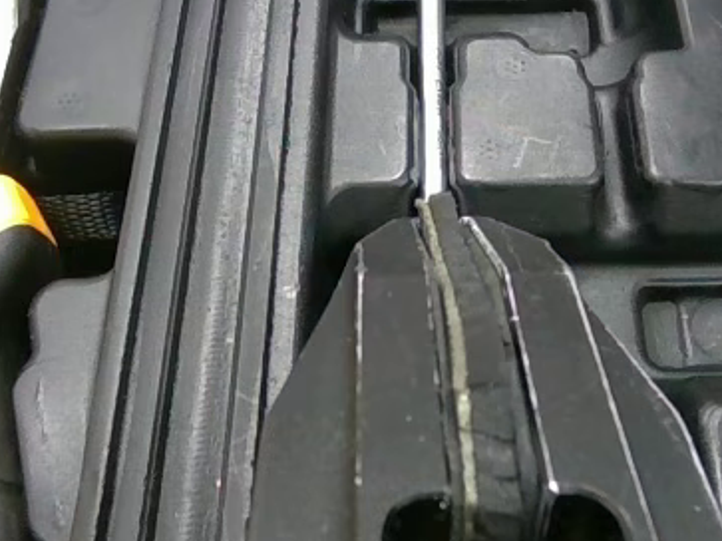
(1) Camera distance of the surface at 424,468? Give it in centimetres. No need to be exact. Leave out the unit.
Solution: 6
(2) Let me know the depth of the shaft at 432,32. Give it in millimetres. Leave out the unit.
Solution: 125
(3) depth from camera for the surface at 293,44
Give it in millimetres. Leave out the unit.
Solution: 117
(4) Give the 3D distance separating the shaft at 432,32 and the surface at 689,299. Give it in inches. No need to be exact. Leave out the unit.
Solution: 2
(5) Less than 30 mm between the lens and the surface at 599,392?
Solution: Nope.
